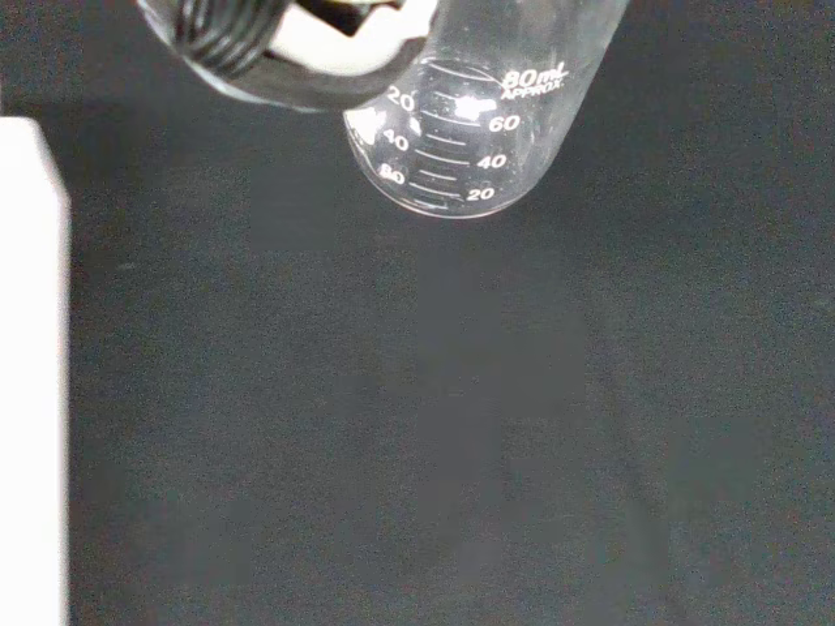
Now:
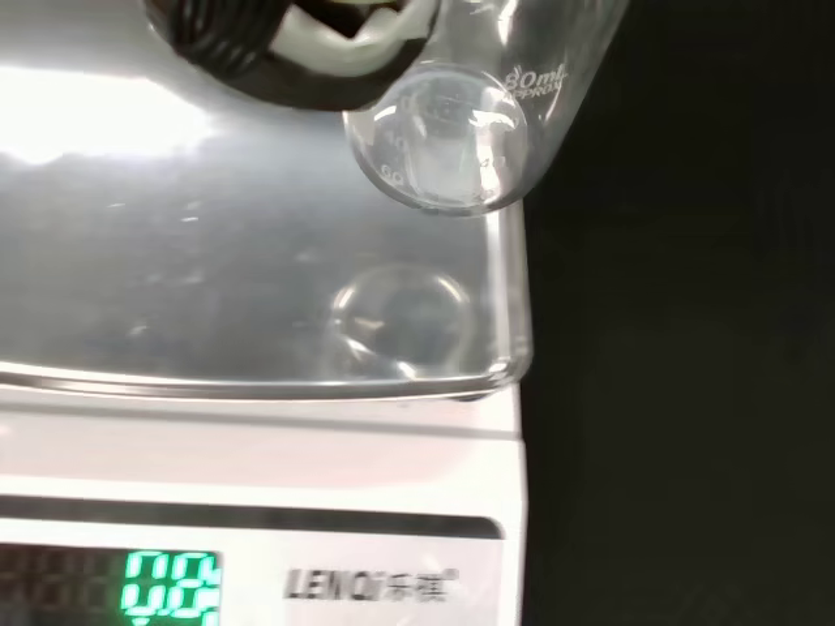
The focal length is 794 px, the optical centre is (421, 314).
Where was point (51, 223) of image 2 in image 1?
out of view
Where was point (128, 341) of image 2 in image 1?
out of view
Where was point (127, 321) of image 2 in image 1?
out of view
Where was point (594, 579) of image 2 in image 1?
out of view
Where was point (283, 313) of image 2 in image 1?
out of view
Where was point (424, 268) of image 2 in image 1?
out of view
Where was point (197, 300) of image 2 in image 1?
out of view
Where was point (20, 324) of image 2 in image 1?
out of view
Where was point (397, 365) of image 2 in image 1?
out of view
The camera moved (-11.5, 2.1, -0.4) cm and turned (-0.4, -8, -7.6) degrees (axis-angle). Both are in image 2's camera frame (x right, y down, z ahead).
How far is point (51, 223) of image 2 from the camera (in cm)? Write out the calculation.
Same point in image 1: out of view, so can't triangulate
Estimated depth ≈ 22.7 cm
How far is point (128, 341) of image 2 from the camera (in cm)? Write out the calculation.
Same point in image 1: out of view, so can't triangulate
Estimated depth ≈ 21.6 cm
